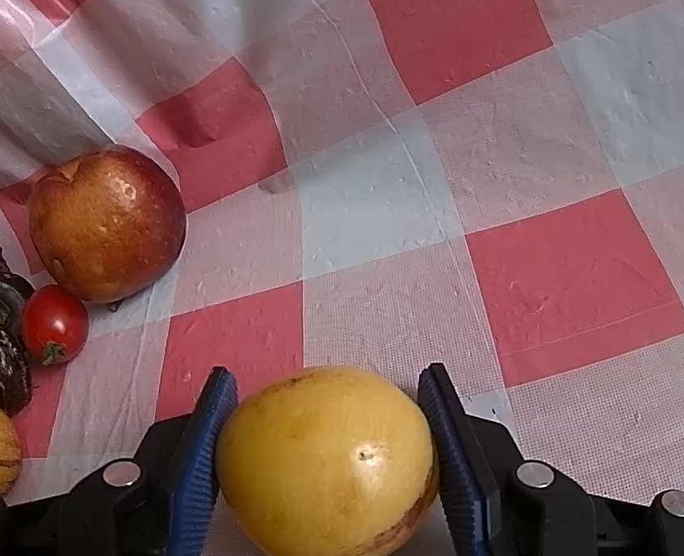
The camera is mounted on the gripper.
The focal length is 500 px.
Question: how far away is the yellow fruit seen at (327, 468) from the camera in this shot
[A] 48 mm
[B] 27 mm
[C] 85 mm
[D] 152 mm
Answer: C

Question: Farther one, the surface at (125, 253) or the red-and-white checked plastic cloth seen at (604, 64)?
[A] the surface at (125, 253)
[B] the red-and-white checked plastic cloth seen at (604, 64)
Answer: A

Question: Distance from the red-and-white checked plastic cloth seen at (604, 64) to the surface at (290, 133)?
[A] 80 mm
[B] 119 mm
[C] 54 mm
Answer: B

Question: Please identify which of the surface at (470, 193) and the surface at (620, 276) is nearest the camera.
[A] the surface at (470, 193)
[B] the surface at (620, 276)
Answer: B

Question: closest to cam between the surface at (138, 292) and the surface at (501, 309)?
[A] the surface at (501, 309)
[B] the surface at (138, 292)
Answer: A

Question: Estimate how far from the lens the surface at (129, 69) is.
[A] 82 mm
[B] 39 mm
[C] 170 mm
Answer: C

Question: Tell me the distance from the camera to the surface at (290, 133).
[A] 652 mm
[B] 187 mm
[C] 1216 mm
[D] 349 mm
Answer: B

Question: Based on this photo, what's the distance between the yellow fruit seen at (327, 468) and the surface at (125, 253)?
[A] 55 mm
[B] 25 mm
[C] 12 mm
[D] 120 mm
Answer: D

